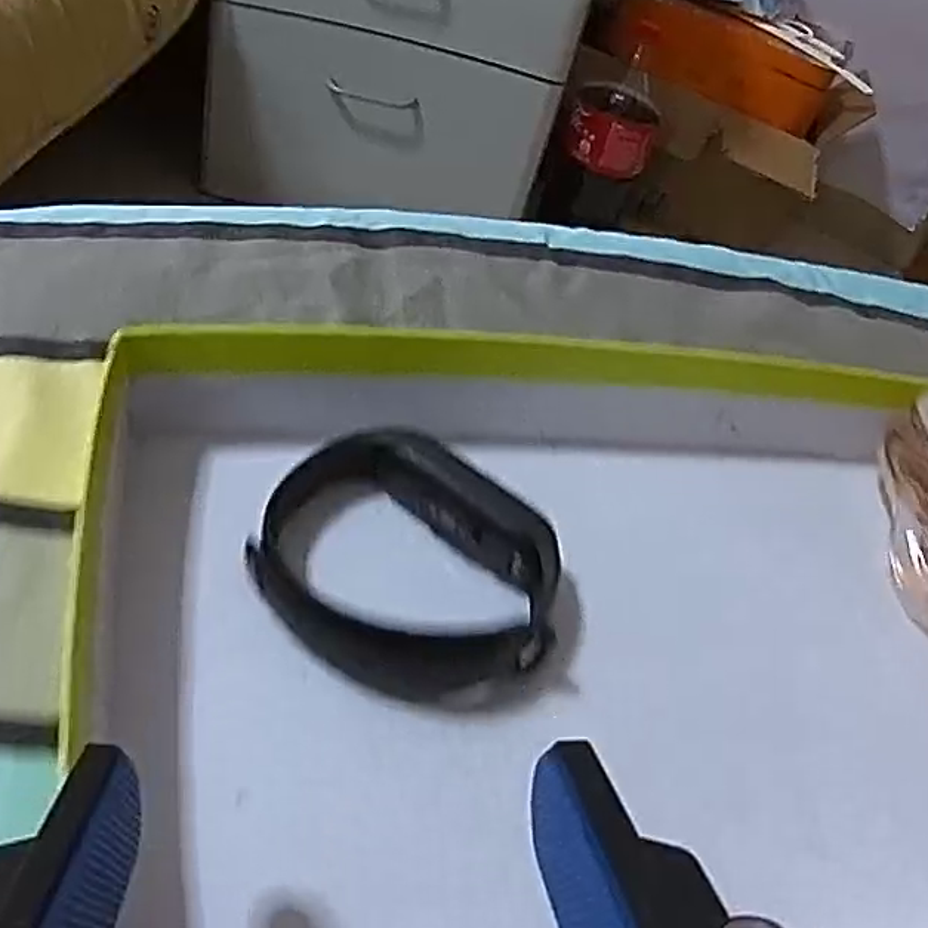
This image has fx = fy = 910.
The black wristband located at (422, 475) and the orange box located at (718, 54) are 102.0 centimetres apart.
Of the pair the black wristband and the orange box located at (718, 54), the one farther out is the orange box.
The breadth of the black wristband is about 6.7 centimetres.
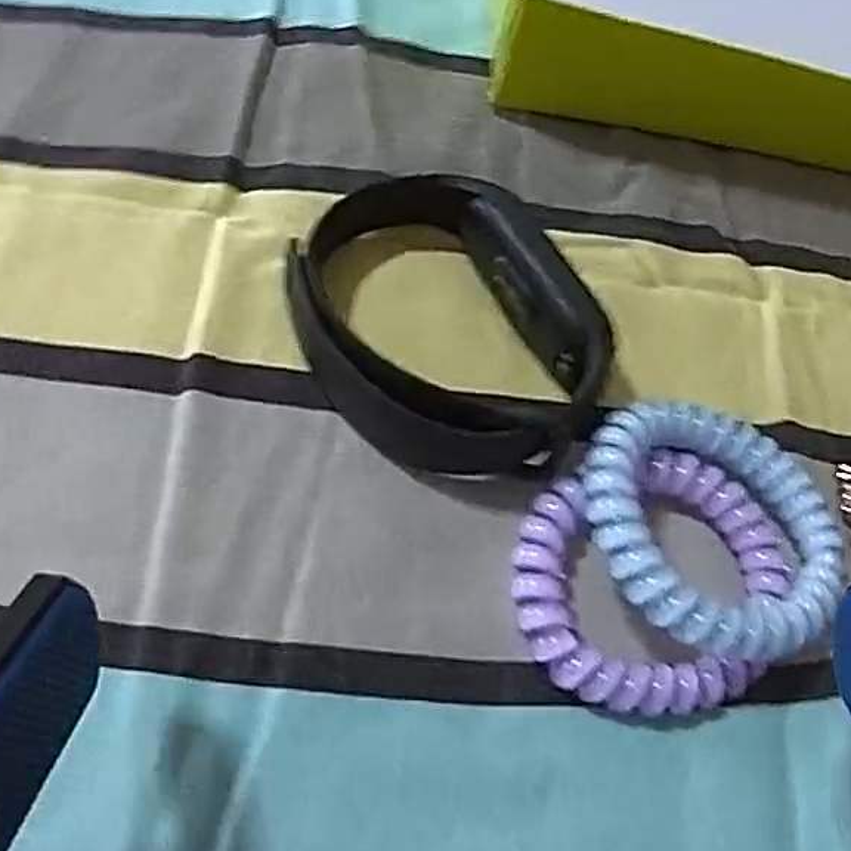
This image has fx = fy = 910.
The breadth of the matte black wristband located at (430, 429) is about 5.3 centimetres.
